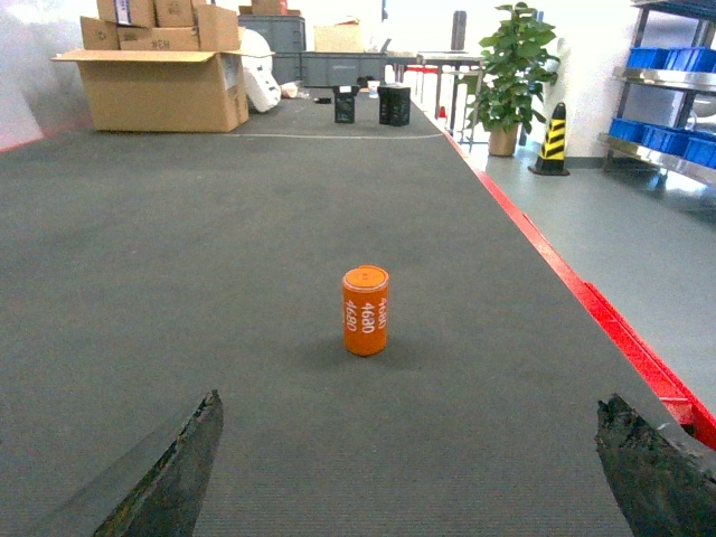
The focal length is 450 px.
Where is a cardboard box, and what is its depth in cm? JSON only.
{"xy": [101, 36], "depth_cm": 144.4}
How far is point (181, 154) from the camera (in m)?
1.25
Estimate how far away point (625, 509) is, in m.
0.09
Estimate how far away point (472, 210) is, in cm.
86.0
